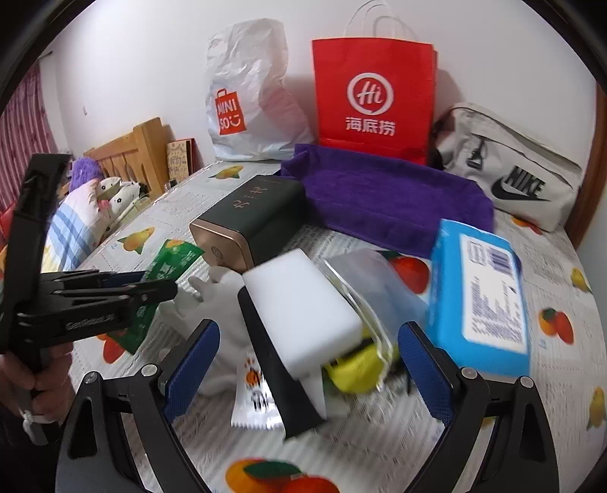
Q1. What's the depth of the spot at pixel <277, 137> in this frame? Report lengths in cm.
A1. Roughly 43.1 cm.

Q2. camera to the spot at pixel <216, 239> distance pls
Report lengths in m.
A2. Roughly 0.213 m.

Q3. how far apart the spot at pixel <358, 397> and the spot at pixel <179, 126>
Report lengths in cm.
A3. Roughly 99.8 cm.

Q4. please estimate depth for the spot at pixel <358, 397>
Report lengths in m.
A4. Roughly 0.152 m.

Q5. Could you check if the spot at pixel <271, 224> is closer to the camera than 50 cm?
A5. Yes.

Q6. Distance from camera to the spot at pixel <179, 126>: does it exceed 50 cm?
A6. Yes.

